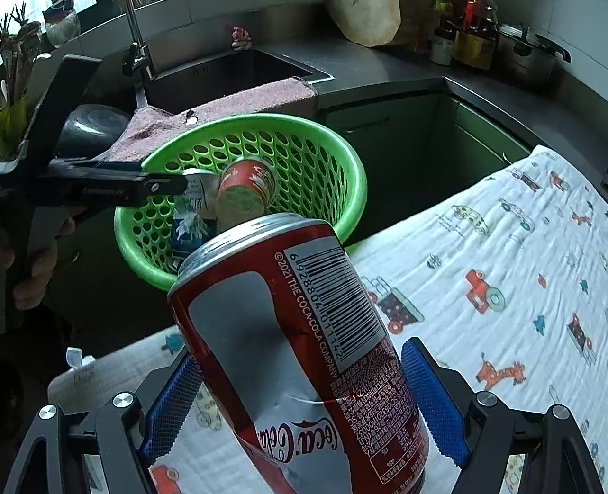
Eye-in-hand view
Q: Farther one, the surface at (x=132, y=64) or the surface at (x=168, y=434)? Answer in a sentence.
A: In terms of distance to the camera, between the surface at (x=132, y=64) and the surface at (x=168, y=434) the larger belongs to the surface at (x=132, y=64).
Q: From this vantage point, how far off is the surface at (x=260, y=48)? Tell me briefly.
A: The surface at (x=260, y=48) is at a depth of 69 cm.
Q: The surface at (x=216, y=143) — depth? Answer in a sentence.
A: The surface at (x=216, y=143) has a depth from the camera of 38 cm.
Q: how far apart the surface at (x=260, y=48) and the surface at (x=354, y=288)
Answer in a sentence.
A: In the real scene, the surface at (x=260, y=48) and the surface at (x=354, y=288) are separated by 85 cm, point to point.
